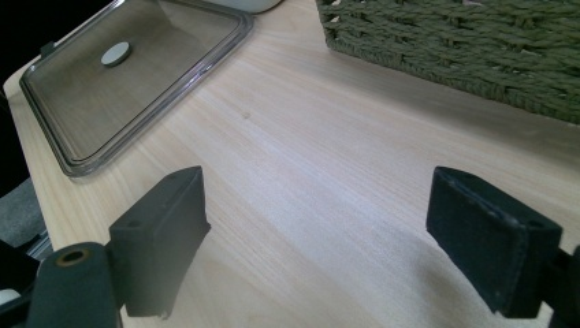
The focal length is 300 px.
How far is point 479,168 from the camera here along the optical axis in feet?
0.437

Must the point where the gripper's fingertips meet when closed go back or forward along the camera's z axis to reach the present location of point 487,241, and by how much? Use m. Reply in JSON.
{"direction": "back", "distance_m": 0.043}

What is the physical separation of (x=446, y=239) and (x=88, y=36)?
1.599ft

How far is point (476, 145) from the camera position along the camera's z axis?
0.456 ft

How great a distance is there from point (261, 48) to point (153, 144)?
0.115m

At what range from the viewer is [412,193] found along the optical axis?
0.450ft

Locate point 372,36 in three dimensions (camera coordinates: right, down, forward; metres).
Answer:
(0.049, -0.075, 0.176)

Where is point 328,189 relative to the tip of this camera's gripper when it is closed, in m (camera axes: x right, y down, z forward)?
(0.011, 0.007, 0.040)

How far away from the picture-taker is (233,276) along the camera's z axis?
0.473 feet

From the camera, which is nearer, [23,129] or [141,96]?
[141,96]

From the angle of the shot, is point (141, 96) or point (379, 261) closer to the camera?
point (379, 261)

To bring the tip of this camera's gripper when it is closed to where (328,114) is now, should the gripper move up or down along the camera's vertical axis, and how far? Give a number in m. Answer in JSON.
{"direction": "up", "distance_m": 0.036}

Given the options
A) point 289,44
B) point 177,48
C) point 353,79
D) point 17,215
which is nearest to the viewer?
point 353,79

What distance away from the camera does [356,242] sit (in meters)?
0.133

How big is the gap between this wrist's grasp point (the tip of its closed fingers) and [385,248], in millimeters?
47

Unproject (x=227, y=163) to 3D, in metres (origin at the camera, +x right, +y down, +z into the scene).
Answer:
(-0.039, 0.000, 0.186)

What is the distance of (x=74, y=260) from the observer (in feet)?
0.206

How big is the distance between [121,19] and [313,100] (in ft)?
1.140

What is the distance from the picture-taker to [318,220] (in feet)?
0.476

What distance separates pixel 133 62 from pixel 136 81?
0.039 metres

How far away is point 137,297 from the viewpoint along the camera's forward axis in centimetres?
6.7

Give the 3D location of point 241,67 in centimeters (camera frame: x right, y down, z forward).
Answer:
(-3.9, -7.7, 23.9)

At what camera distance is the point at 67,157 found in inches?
9.39

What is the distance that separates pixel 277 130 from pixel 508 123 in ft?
0.399

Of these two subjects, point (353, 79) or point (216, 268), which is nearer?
point (216, 268)

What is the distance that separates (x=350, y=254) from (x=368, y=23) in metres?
0.129

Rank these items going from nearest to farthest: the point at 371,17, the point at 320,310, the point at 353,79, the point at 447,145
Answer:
1. the point at 320,310
2. the point at 447,145
3. the point at 371,17
4. the point at 353,79
